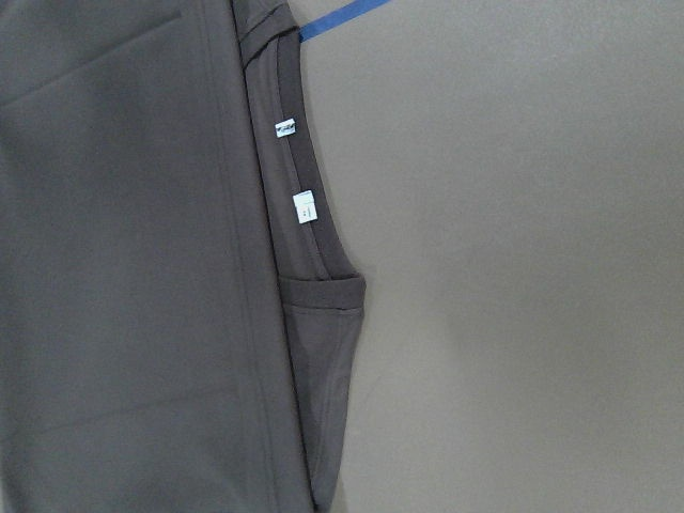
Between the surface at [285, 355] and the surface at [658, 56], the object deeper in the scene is the surface at [285, 355].
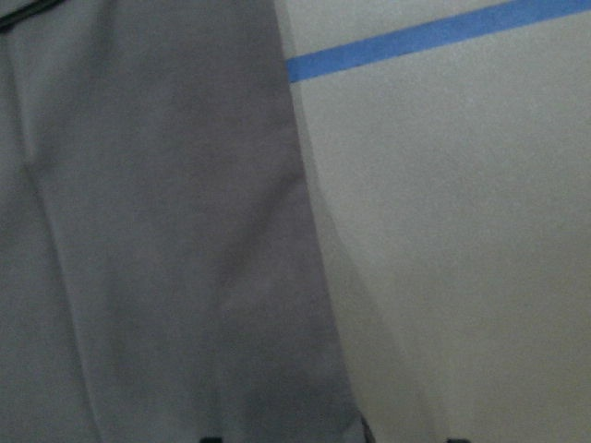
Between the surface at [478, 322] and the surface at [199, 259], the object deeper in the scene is the surface at [199, 259].
